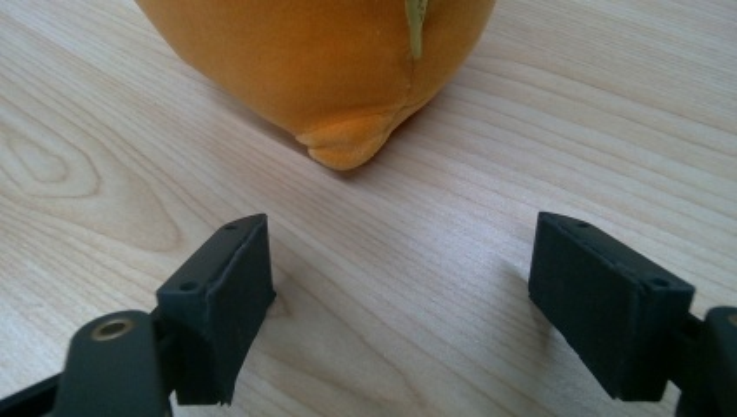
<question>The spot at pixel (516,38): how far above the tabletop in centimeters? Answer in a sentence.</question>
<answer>Measured up from the tabletop, the spot at pixel (516,38) is at 0.0 cm.</answer>
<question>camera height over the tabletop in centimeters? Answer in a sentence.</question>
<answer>The camera is 10.7 cm above the tabletop.</answer>
